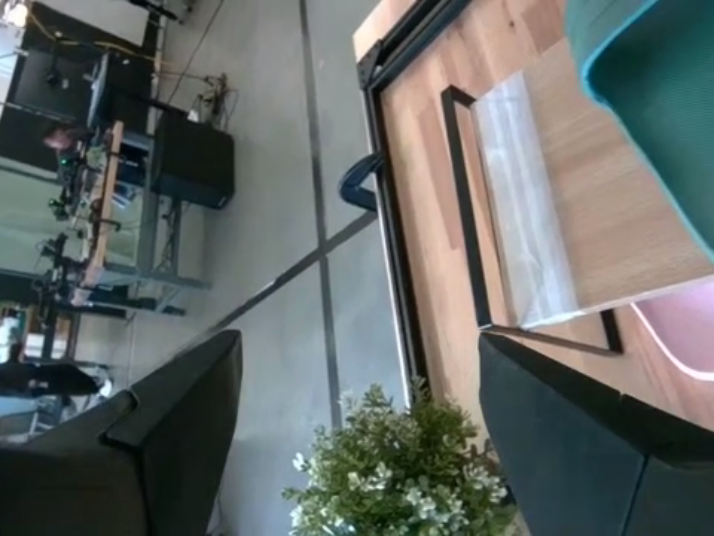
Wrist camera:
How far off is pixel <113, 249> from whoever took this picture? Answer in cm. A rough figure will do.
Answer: 328
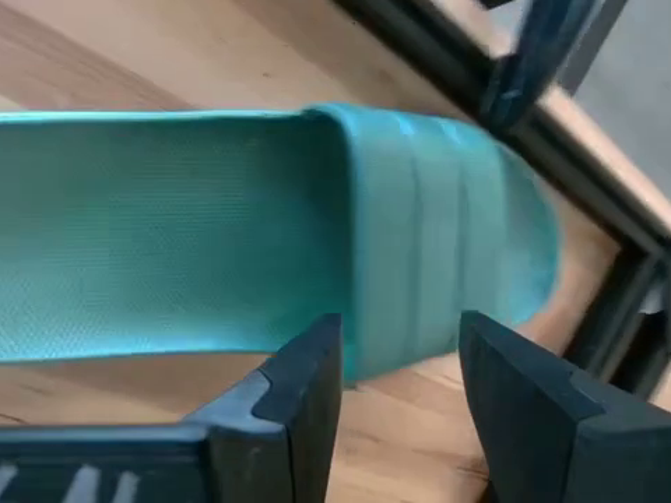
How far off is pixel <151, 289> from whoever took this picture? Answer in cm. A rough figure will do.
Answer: 17
